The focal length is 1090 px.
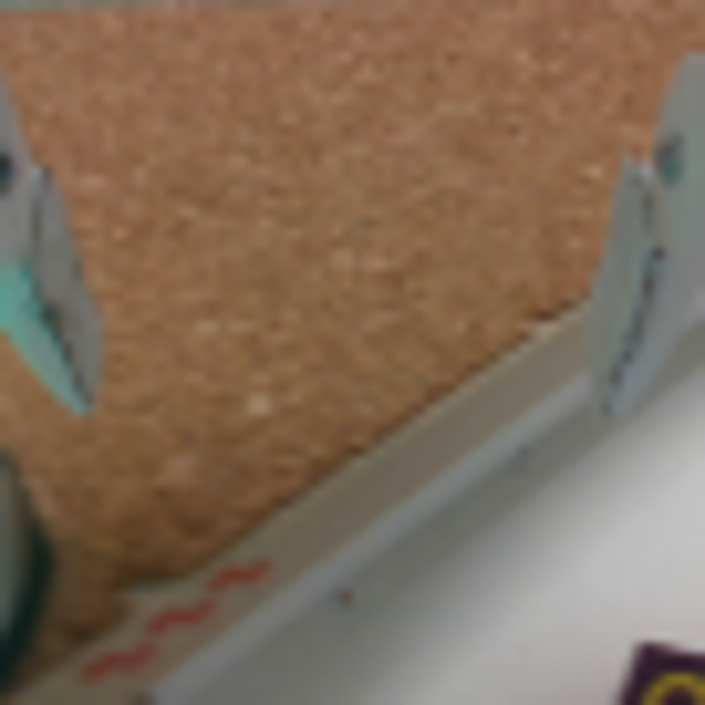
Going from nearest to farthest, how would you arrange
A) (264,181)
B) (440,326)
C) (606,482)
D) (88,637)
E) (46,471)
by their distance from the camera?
(88,637), (46,471), (440,326), (264,181), (606,482)

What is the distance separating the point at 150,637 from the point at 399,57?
0.18m

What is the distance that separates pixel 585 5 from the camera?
33.7cm

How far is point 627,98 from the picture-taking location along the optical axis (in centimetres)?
31.4

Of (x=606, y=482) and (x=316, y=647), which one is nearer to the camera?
(x=316, y=647)

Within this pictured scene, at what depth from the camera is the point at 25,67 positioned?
0.32 m

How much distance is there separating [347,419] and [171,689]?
118mm

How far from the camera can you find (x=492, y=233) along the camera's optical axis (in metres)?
0.28

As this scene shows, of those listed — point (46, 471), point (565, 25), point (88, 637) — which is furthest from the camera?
point (565, 25)

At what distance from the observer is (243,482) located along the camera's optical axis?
0.802 ft

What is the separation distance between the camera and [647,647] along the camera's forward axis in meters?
0.30

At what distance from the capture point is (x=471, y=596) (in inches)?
13.63

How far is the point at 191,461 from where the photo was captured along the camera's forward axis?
0.25m

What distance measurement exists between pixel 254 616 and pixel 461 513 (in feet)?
0.28

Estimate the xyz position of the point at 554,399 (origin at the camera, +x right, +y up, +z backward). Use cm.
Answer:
(6.6, -1.5, -35.3)

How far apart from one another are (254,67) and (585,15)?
10.3 cm

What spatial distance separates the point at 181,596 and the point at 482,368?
8.9 cm

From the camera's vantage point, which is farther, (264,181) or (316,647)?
(316,647)

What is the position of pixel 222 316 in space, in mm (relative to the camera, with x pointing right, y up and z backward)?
(-32, 9, -270)

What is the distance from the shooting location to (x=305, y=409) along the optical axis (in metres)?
0.26

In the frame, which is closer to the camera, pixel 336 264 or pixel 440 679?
pixel 336 264

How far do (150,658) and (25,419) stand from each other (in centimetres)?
6.1

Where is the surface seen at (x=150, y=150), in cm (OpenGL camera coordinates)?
(-5.5, 5.6, -30.1)
